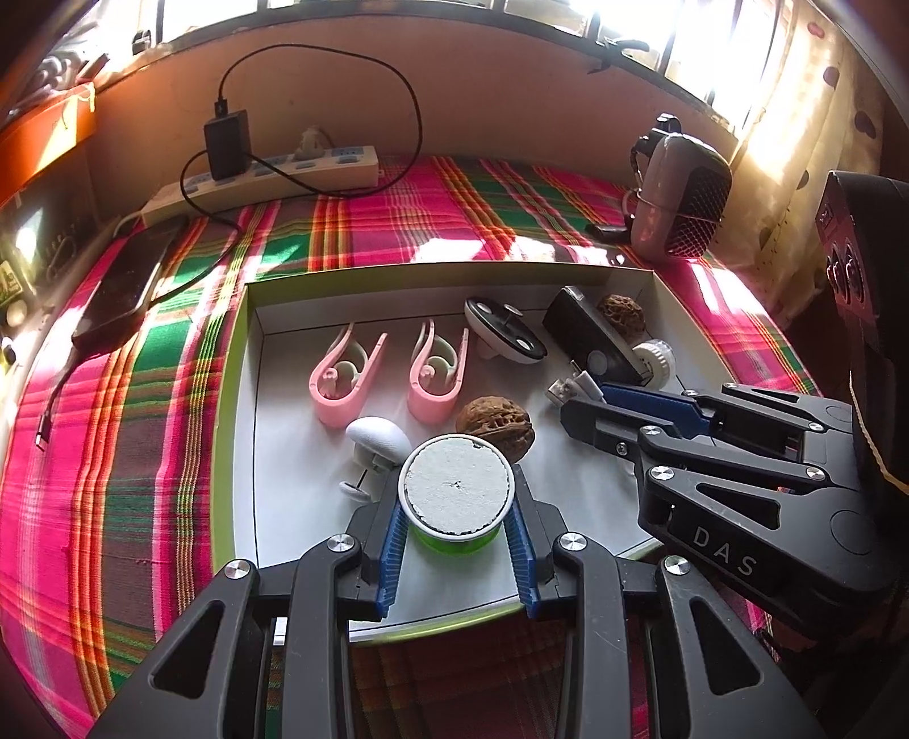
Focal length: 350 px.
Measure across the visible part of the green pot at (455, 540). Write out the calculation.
Actual span ≈ 3.4 cm
Opposite edges: (398, 480), (511, 508)
Span in pixels = √((511 − 398)² + (508 − 480)²) = 116 px
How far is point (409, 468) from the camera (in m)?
0.10
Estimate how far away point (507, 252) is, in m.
0.24
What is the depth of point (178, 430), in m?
0.13
